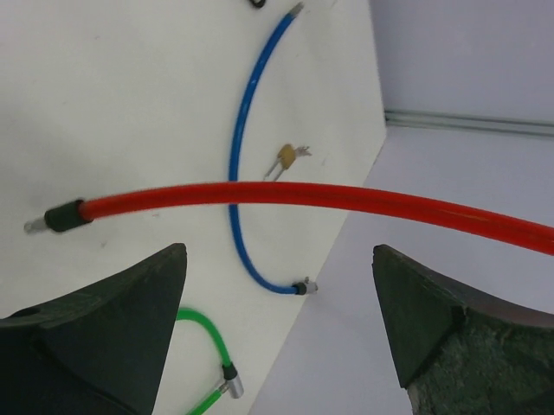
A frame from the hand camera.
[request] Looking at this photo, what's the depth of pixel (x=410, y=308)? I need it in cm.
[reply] around 11 cm
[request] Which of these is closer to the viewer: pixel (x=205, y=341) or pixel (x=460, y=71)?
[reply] pixel (x=205, y=341)
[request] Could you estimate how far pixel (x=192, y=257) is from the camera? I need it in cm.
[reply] around 41 cm
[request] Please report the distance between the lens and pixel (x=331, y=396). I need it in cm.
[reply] around 59 cm
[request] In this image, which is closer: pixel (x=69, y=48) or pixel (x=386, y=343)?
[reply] pixel (x=69, y=48)
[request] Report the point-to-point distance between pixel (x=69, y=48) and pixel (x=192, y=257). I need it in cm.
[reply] around 24 cm
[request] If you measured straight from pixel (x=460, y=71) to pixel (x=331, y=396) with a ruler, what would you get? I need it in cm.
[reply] around 71 cm
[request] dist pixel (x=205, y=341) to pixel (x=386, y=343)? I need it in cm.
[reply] around 33 cm
